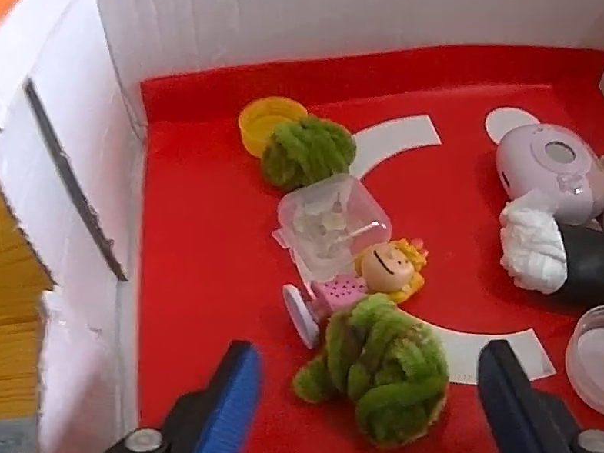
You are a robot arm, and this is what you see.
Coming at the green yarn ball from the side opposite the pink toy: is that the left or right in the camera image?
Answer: left
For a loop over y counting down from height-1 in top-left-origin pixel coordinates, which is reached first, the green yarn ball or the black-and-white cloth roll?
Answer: the green yarn ball
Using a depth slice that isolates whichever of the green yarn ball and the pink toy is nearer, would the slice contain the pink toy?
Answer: no
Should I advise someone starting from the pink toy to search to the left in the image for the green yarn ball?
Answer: yes
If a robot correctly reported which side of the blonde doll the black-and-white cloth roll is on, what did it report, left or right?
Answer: right
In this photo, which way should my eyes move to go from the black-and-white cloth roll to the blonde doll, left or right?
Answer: left
